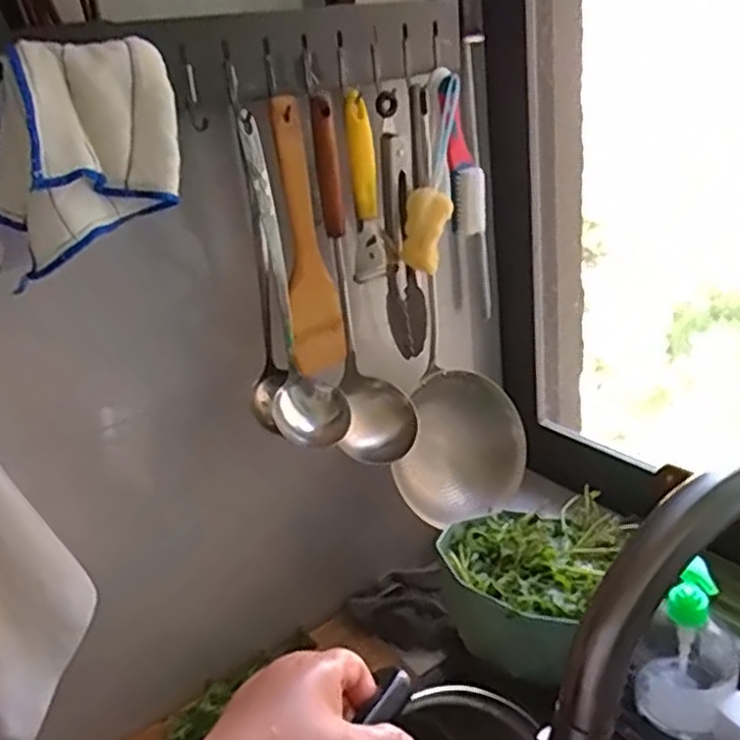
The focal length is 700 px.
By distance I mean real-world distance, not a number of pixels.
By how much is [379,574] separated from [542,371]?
0.32 m

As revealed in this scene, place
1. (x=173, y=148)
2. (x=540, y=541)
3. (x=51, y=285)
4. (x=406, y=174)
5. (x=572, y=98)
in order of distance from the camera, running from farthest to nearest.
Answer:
(x=572, y=98), (x=540, y=541), (x=406, y=174), (x=51, y=285), (x=173, y=148)

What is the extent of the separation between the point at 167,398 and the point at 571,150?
572 millimetres

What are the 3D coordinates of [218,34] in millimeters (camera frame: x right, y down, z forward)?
(-116, -257, 537)

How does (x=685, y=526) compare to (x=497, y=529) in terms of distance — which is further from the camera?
(x=497, y=529)

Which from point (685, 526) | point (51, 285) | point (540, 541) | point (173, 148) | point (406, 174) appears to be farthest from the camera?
point (540, 541)

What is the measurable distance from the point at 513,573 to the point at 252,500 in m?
0.29

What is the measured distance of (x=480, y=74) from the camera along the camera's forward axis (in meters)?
0.74

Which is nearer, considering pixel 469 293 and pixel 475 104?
pixel 475 104

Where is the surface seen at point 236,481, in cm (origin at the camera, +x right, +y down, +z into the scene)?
(-14.5, 12.0, 75.7)

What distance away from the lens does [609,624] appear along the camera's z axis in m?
0.33

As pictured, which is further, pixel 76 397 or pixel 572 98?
pixel 572 98

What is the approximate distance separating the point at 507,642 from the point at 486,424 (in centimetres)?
25.2

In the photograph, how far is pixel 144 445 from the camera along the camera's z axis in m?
0.70

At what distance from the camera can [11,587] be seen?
1.852 ft

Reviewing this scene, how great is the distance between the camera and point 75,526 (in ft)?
2.28

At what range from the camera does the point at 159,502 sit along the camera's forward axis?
0.73m

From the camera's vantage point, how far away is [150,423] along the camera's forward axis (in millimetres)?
694

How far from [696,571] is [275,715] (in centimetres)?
39.2

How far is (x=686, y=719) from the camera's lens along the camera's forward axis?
0.59 metres

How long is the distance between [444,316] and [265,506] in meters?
0.31

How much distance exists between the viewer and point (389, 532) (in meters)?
0.84

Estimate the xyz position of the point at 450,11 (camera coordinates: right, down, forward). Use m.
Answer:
(0.076, -0.337, 0.658)
